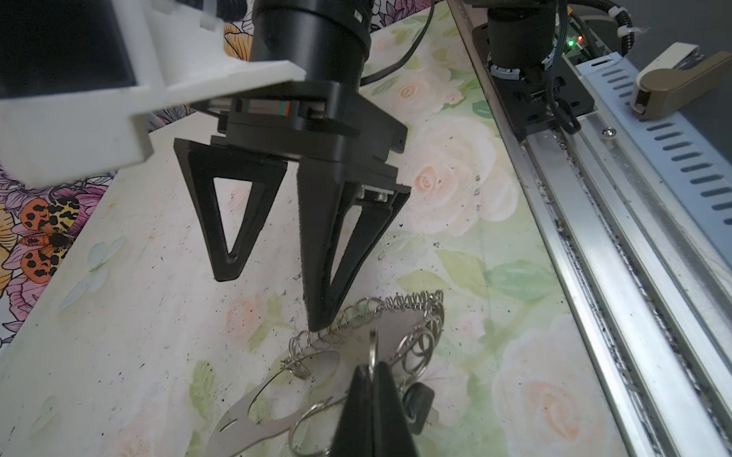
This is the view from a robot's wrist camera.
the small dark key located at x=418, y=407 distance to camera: 8.2 inches
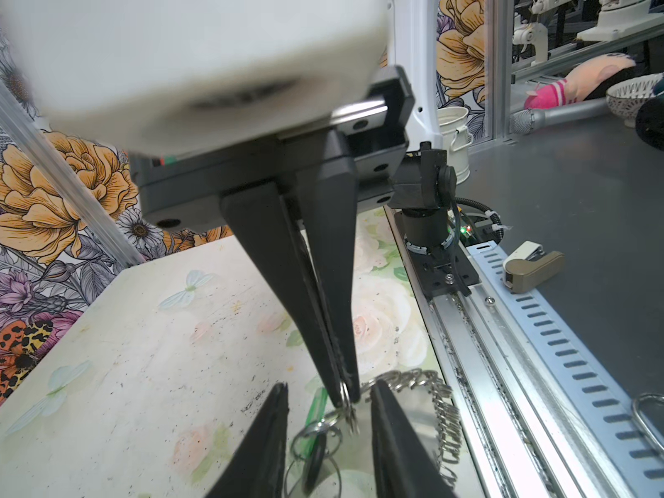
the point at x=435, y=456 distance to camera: 9.4 inches
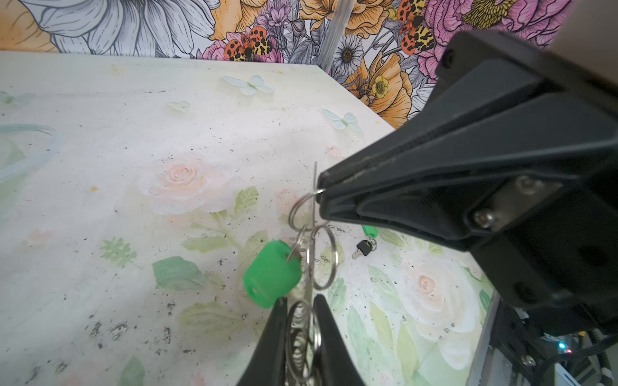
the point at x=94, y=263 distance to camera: 7.9 inches
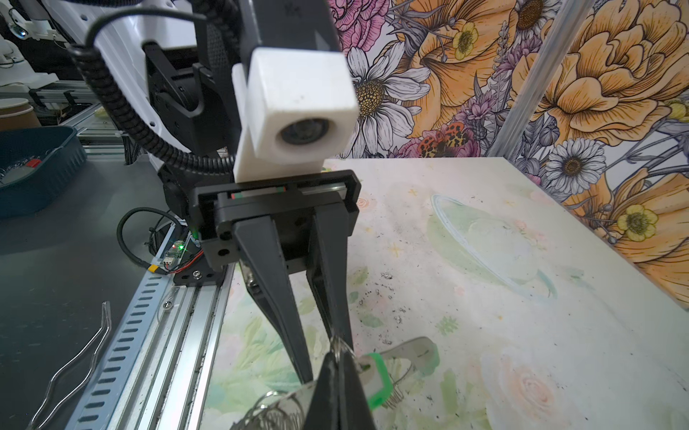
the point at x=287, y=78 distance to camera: 2.7 inches
